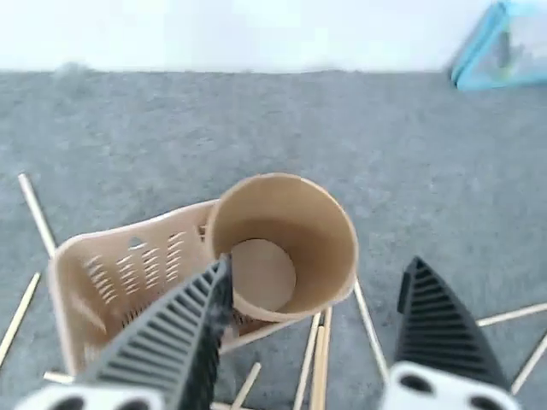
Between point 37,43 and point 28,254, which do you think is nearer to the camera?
point 28,254

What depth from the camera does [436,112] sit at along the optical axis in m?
0.493

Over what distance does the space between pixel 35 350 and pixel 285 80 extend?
36.2cm

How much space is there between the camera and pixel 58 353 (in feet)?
0.985

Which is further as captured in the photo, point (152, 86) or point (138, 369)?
point (152, 86)

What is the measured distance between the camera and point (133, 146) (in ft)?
1.246

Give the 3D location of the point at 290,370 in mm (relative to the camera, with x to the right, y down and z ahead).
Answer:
(14, 139, 328)

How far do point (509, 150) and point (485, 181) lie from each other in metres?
0.070

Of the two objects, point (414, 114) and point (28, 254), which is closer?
point (28, 254)

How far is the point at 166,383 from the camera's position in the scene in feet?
0.251

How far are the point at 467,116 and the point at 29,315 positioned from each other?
20.67 inches

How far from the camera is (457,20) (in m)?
0.484

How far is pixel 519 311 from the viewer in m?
0.396

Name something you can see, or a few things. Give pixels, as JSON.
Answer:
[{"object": "basket", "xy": [128, 264]}, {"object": "cup", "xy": [281, 243]}]

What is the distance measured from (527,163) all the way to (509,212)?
0.283 feet

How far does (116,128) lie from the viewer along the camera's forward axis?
38.4 centimetres

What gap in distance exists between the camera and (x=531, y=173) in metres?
0.483

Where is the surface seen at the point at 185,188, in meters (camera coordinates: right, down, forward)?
(-0.086, -0.017, 0.374)
